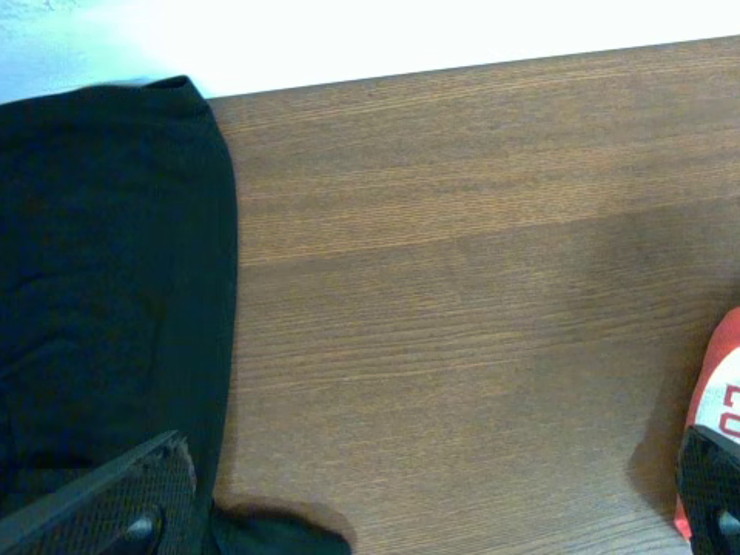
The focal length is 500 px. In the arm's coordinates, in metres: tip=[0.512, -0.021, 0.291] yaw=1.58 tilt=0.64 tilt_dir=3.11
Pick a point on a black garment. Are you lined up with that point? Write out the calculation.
Black garment: at (90, 185)
Going straight down, the gripper lands at: (425, 392)
Error right in the image ~ -0.270 m
Error up in the image ~ 0.158 m
Image right, in the arm's axes = (cos(yaw), sin(yaw)) = (cos(1.58), sin(1.58)) = (-0.009, 1.000)
Image up, in the arm's axes = (-sin(yaw), cos(yaw)) = (-1.000, -0.009)
Move = error right * image right + error up * image up = -0.270 * (-0.009, 1.000) + 0.158 * (-1.000, -0.009) = (-0.156, -0.271) m
Goal = tip + move = (0.512, -0.021) + (-0.156, -0.271) = (0.356, -0.292) m
Distance to move = sqrt((-0.156)**2 + (-0.271)**2) = 0.313 m
Lined up (within 0.02 m)? 0.313 >= 0.02, so no
